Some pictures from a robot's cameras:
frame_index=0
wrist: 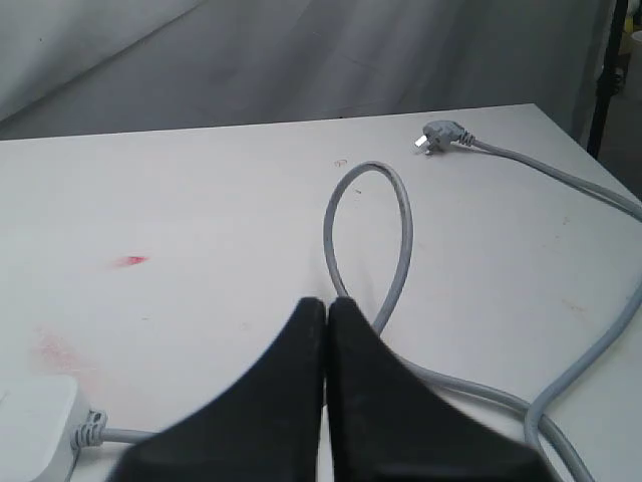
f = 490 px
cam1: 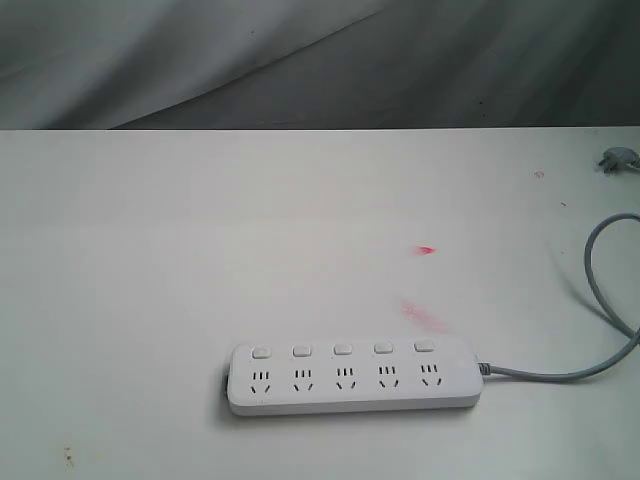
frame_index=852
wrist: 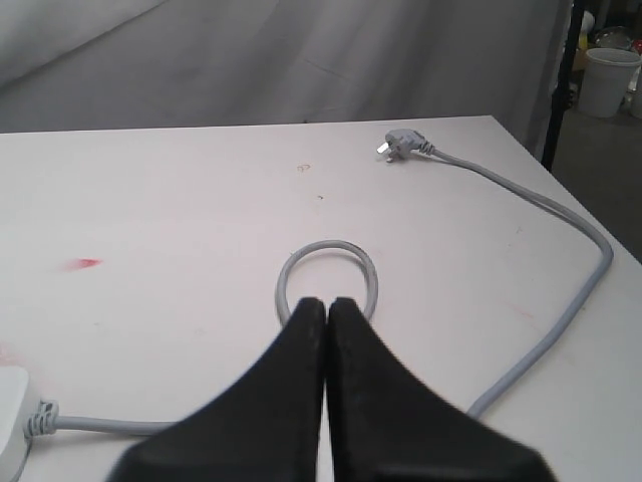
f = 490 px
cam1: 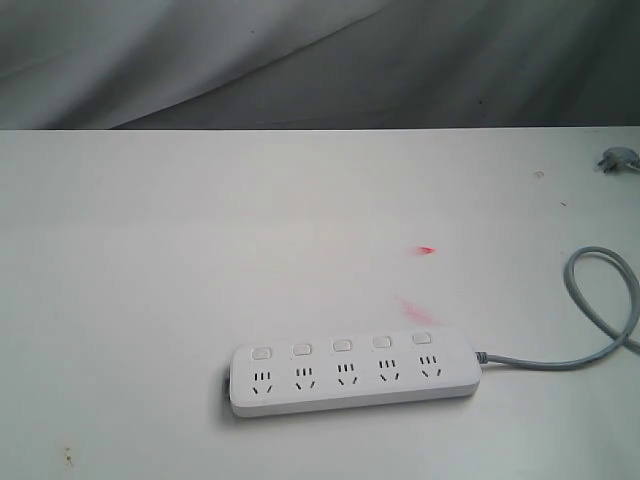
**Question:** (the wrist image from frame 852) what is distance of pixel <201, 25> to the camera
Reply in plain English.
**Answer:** It's about 88.3 cm away.

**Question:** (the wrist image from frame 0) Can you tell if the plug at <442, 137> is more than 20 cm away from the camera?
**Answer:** Yes.

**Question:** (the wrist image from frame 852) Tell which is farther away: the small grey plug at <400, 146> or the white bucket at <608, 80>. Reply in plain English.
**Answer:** I think the white bucket.

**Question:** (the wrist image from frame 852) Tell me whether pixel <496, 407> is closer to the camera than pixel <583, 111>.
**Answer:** Yes.

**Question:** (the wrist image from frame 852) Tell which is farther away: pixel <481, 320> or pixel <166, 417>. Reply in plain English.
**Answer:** That would be pixel <481, 320>.

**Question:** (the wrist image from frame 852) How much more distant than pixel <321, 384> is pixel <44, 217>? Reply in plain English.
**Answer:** The gap is 39.5 cm.

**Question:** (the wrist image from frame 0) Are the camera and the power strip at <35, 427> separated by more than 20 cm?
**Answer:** Yes.

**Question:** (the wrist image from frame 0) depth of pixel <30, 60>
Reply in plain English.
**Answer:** Its depth is about 88.0 cm.

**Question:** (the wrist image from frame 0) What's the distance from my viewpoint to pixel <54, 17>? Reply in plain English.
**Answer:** Approximately 85.0 cm.

